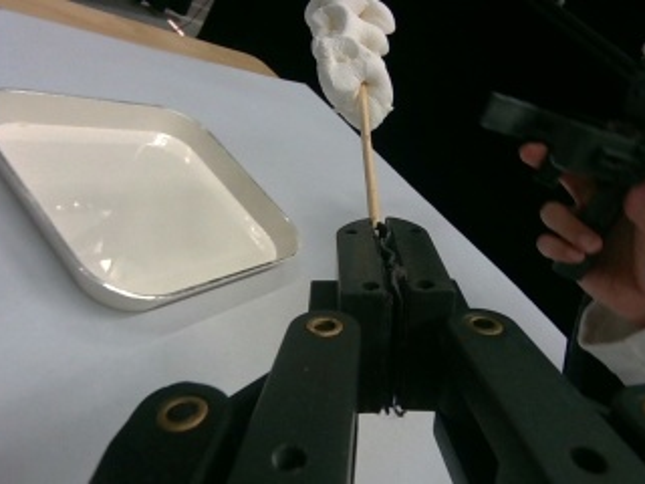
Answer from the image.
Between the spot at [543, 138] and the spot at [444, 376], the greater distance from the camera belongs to the spot at [543, 138].
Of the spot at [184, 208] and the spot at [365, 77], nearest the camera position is the spot at [365, 77].
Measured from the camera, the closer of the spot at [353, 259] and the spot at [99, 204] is the spot at [353, 259].
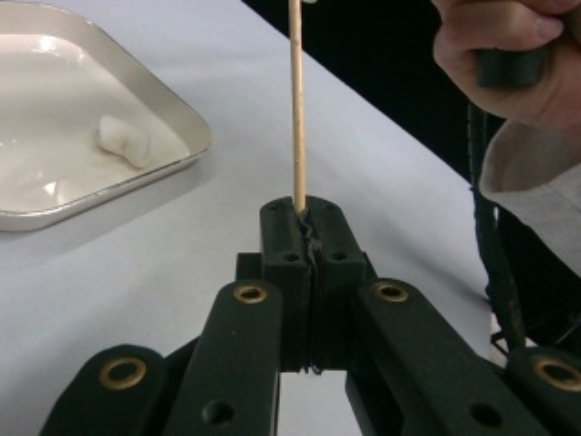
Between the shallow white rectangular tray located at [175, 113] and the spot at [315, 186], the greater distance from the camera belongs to the spot at [315, 186].
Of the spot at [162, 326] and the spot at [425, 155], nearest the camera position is the spot at [162, 326].
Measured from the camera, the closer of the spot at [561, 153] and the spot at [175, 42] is the spot at [561, 153].
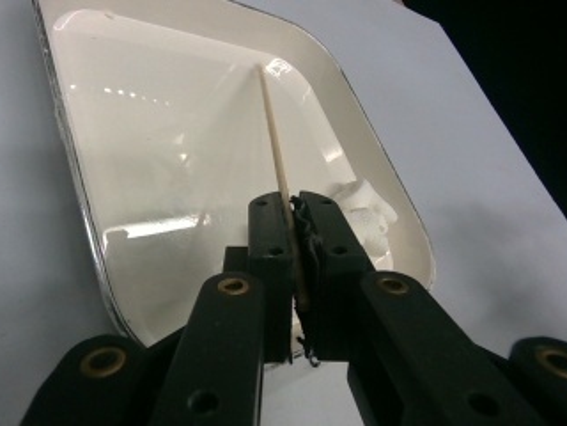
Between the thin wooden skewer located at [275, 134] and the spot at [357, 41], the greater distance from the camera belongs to the spot at [357, 41].
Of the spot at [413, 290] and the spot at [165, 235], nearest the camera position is the spot at [413, 290].
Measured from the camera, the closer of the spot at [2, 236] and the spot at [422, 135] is the spot at [2, 236].
